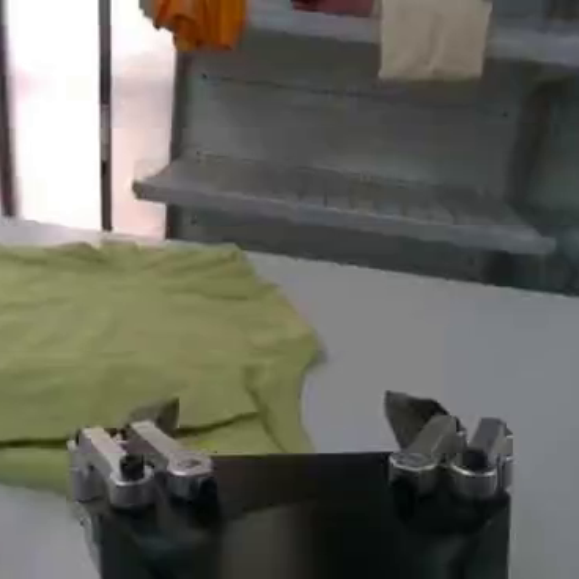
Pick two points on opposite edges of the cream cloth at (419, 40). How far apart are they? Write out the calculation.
Actual span ≈ 18.7 cm
Edges: (381, 40), (485, 40)
Span in the image = 485 - 381 = 104 px
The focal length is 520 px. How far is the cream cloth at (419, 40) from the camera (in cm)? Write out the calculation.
Depth = focal length * actual span / span in the image = 520 * 18.7 / 104 = 93.5 cm
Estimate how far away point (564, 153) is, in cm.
127.9
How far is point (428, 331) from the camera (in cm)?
44.7
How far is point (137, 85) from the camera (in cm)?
160.7
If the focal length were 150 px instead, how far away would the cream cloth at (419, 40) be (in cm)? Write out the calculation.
Depth = focal length * actual span / span in the image = 150 * 18.7 / 104 = 27.0 cm
